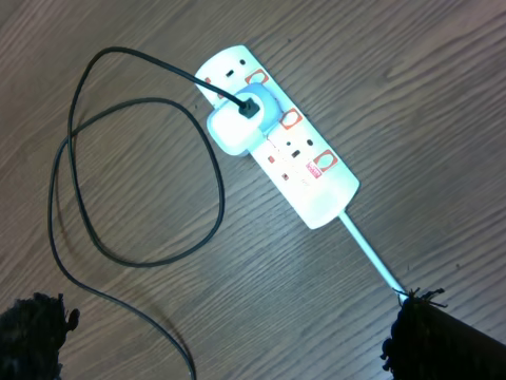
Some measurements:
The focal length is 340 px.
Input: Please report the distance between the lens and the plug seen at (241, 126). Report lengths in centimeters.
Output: roughly 31.5 centimetres
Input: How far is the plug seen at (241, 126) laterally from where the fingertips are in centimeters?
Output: right 0.7 centimetres
